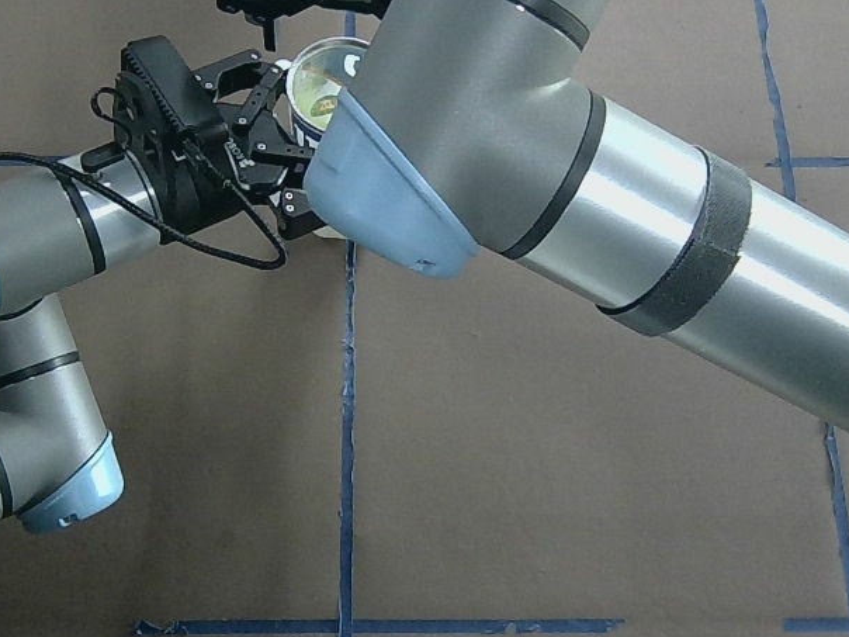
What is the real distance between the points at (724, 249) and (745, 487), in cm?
48.3
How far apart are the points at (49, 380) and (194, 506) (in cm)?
18.2
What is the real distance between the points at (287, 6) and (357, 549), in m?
0.427
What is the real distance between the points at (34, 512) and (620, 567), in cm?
44.3
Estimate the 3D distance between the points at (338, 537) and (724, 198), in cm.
49.3
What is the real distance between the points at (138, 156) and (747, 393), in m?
0.534
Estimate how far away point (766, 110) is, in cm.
92.3
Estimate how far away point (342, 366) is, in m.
0.827
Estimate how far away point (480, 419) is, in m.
0.815
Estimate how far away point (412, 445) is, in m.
0.807
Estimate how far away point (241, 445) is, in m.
0.807
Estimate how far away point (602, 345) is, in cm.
83.6
